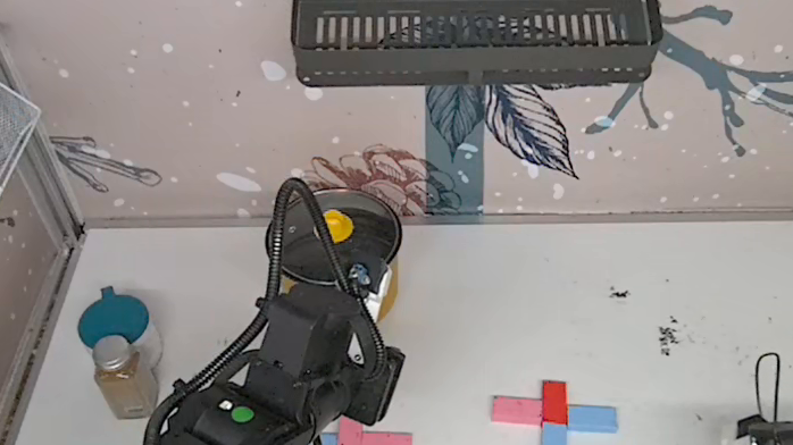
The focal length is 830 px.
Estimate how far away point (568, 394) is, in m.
1.033
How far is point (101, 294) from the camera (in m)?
1.053
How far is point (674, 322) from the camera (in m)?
1.115
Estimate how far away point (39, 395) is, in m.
1.052
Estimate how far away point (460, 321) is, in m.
1.105
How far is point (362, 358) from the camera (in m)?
0.729
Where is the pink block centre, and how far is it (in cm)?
(376, 443), 98.0 cm
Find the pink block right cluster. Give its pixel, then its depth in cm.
(504, 409), 101.5 cm
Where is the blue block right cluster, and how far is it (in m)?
(604, 420), 1.000 m
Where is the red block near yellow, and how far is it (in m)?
(554, 405), 1.019 m
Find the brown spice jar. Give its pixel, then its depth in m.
(126, 371), 0.963 m
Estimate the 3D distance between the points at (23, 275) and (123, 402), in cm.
32.9
